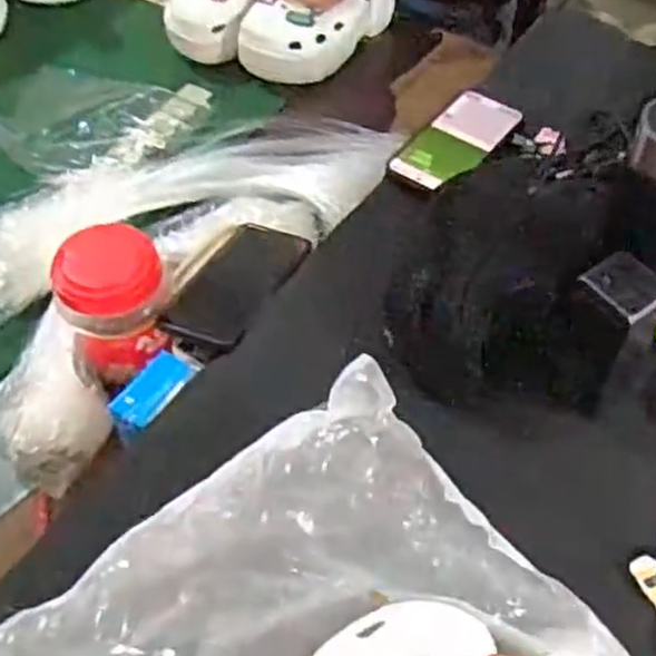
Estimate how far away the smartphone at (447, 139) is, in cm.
81.9
